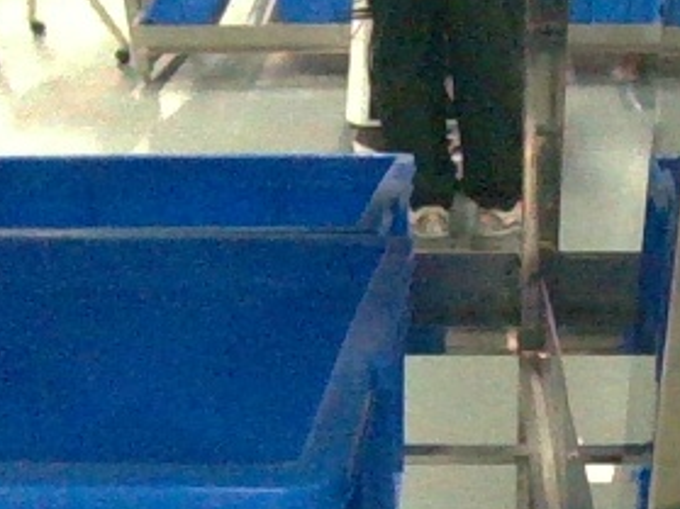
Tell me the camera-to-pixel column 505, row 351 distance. 95.2 cm
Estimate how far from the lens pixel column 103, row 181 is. 99.5 cm
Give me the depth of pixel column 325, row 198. 94.8 cm
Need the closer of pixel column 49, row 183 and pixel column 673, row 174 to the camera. pixel column 673, row 174
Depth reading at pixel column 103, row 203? 99.6 cm
